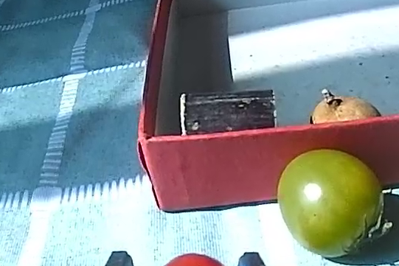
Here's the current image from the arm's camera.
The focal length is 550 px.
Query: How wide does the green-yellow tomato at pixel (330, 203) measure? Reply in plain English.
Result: A grasp on the green-yellow tomato at pixel (330, 203) requires a jaw opening of about 31 mm.
